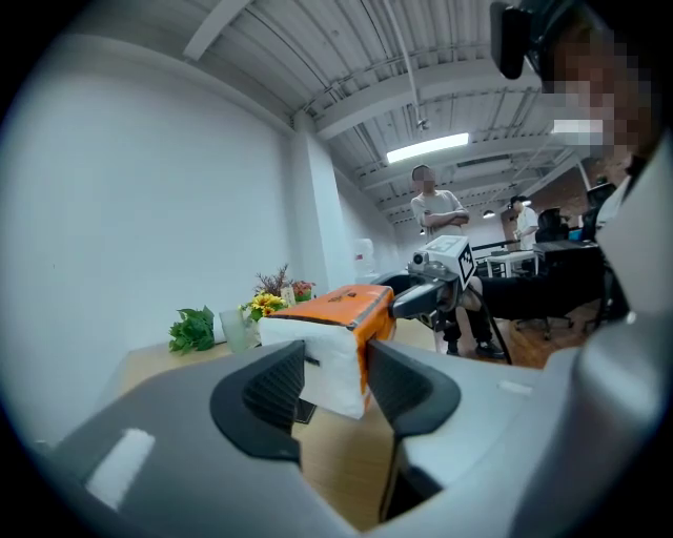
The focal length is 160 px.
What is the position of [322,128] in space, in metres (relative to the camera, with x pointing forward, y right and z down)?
(1.577, -0.171, -1.679)

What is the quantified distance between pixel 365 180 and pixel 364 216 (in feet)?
2.819

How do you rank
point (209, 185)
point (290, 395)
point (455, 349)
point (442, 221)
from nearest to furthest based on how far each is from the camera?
point (290, 395) → point (209, 185) → point (442, 221) → point (455, 349)

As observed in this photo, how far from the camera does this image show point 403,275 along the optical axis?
26.9 centimetres

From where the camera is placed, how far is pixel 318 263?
1.381 meters

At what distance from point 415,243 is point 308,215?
460.5 cm

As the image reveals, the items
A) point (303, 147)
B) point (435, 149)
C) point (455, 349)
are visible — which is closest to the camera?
point (455, 349)

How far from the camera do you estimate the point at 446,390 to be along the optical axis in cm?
4.6

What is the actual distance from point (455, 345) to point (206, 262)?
2.150m

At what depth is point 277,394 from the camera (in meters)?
0.063

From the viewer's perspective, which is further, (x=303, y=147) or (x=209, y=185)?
(x=303, y=147)

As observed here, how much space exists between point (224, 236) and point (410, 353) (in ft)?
3.725

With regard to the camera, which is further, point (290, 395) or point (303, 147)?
point (303, 147)

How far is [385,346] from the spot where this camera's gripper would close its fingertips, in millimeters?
31

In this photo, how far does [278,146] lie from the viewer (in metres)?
1.363

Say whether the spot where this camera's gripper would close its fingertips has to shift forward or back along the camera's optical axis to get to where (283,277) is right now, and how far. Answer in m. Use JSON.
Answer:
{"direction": "forward", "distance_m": 0.642}

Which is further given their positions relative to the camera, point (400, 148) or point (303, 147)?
point (400, 148)

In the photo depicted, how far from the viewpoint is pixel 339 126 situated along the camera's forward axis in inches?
60.73

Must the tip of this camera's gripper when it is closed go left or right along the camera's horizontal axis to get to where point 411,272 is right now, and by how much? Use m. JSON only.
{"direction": "right", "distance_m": 0.128}

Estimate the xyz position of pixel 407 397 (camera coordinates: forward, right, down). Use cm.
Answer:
(6.3, 3.6, 6.8)

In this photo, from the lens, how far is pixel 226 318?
17.04 inches

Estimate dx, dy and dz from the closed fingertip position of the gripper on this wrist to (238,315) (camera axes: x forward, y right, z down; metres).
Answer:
(0.355, -0.334, 0.114)

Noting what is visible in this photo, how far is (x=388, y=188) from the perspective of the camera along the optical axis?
4070 mm

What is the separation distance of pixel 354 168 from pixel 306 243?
8.301ft

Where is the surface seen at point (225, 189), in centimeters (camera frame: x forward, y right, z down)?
(90.0, -76.3, -52.5)

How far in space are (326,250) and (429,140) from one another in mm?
1996

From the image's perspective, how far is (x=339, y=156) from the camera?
254.6 cm
